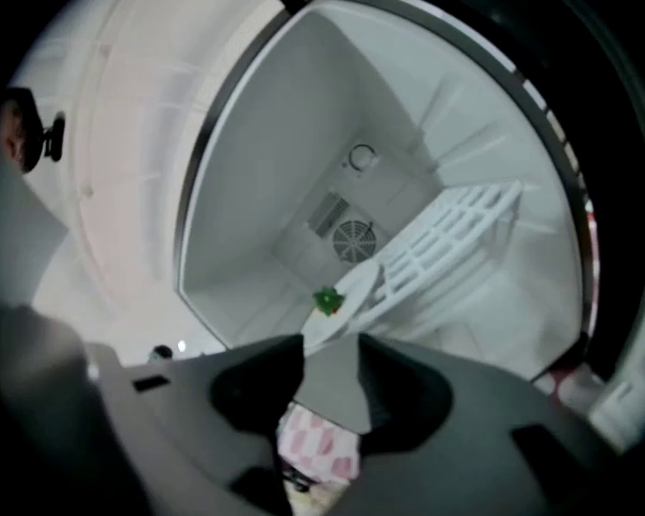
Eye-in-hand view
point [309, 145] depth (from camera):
18.6 cm
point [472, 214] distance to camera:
9.7 cm
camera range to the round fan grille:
28.7 cm
